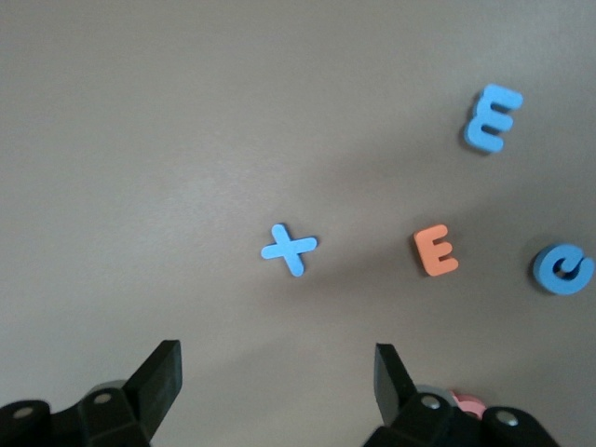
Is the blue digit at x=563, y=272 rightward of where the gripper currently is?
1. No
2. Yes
2. Yes
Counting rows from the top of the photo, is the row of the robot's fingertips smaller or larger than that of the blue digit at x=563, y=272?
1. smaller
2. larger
2. larger
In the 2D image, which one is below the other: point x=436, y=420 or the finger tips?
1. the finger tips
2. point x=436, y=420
2. point x=436, y=420
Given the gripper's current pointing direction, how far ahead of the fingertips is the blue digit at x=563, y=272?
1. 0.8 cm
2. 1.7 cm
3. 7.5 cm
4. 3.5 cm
3. 7.5 cm
